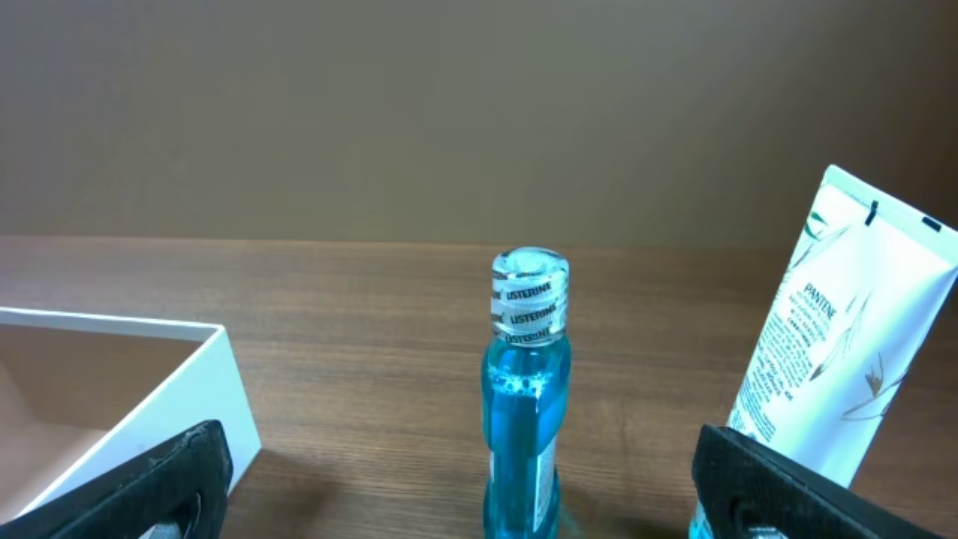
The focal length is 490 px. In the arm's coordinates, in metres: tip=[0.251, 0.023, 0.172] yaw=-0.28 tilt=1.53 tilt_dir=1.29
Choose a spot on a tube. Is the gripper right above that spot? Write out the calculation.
Tube: at (838, 337)
Spot straight below the gripper: below the picture
Offset right in the picture ≈ 0.121 m
Offset up in the picture ≈ 0.065 m
Picture right, in the arm's axes = (cos(yaw), sin(yaw)) = (cos(-0.28), sin(-0.28)) = (0.961, -0.276)
Picture up, in the arm's axes = (-sin(yaw), cos(yaw)) = (0.276, 0.961)
Move = offset right × picture right + offset up × picture up = 0.121 × (0.961, -0.276) + 0.065 × (0.276, 0.961) = (0.134, 0.029) m
Target = tip + move = (0.251, 0.023) + (0.134, 0.029) = (0.385, 0.052) m
Distance to move = √(0.134² + 0.029²) = 0.137 m
Lined up (within 0.02 m)? 0.137 ≥ 0.02, so no
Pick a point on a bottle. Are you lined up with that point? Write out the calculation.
Bottle: at (527, 419)
Spot straight below the gripper: below the picture
Offset right in the picture ≈ 0.020 m
Offset up in the picture ≈ 0.078 m
Picture right, in the arm's axes = (cos(yaw), sin(yaw)) = (cos(-0.28), sin(-0.28)) = (0.961, -0.276)
Picture up, in the arm's axes = (-sin(yaw), cos(yaw)) = (0.276, 0.961)
Move = offset right × picture right + offset up × picture up = 0.020 × (0.961, -0.276) + 0.078 × (0.276, 0.961) = (0.041, 0.069) m
Target = tip + move = (0.251, 0.023) + (0.041, 0.069) = (0.292, 0.092) m
Distance to move = √(0.041² + 0.069²) = 0.080 m
Lined up (within 0.02 m)? 0.080 ≥ 0.02, so no
